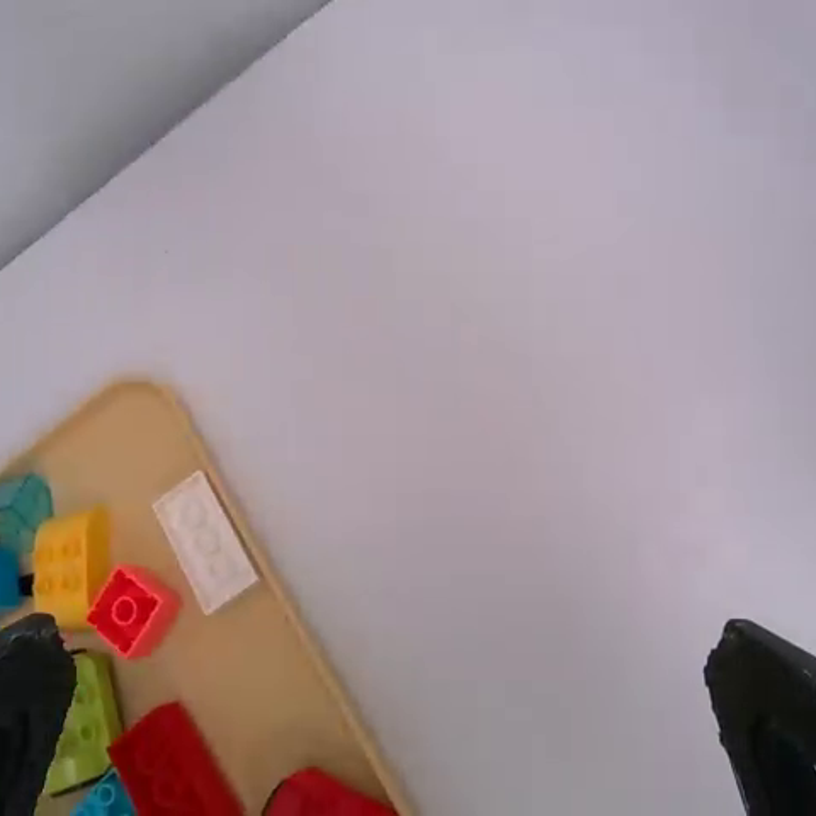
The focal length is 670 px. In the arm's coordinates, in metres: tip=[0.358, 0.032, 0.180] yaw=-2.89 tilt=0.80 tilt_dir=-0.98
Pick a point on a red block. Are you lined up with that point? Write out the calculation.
Red block: at (170, 774)
Spot straight below the gripper: (545, 621)
Offset right in the picture ≈ -0.165 m
Offset up in the picture ≈ -0.066 m
Picture right, in the arm's axes = (cos(yaw), sin(yaw)) = (cos(-2.89), sin(-2.89)) = (-0.969, -0.249)
Picture up, in the arm's axes = (-sin(yaw), cos(yaw)) = (0.249, -0.969)
Move = offset right × picture right + offset up × picture up = -0.165 × (-0.969, -0.249) + (-0.066) × (0.249, -0.969) = (0.143, 0.105) m
Target = tip + move = (0.358, 0.032) + (0.143, 0.105) = (0.501, 0.137) m
Length of the move = √(0.143² + 0.105²) = 0.177 m
Lined up (within 0.02 m)? 0.177 ≥ 0.02, so no
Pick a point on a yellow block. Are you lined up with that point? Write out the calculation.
Yellow block: at (72, 565)
Spot straight below the gripper: (545, 621)
Offset right in the picture ≈ -0.229 m
Offset up in the picture ≈ 0.027 m
Picture right, in the arm's axes = (cos(yaw), sin(yaw)) = (cos(-2.89), sin(-2.89)) = (-0.969, -0.249)
Picture up, in the arm's axes = (-sin(yaw), cos(yaw)) = (0.249, -0.969)
Move = offset right × picture right + offset up × picture up = -0.229 × (-0.969, -0.249) + 0.027 × (0.249, -0.969) = (0.229, 0.031) m
Target = tip + move = (0.358, 0.032) + (0.229, 0.031) = (0.587, 0.063) m
Length of the move = √(0.229² + 0.031²) = 0.231 m
Lined up (within 0.02 m)? 0.231 ≥ 0.02, so no
